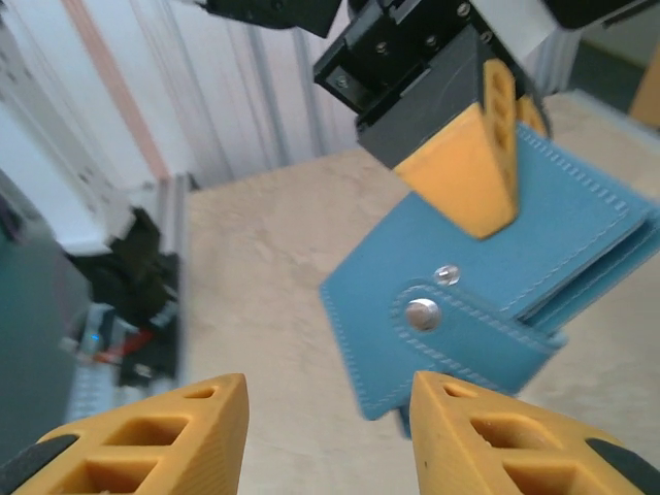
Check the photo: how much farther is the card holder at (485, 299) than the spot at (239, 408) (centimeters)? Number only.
3.3
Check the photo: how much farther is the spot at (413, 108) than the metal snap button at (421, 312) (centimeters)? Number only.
2.5
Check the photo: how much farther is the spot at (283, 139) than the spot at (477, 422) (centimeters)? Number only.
67.8
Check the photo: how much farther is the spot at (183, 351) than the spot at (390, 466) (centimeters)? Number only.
12.0
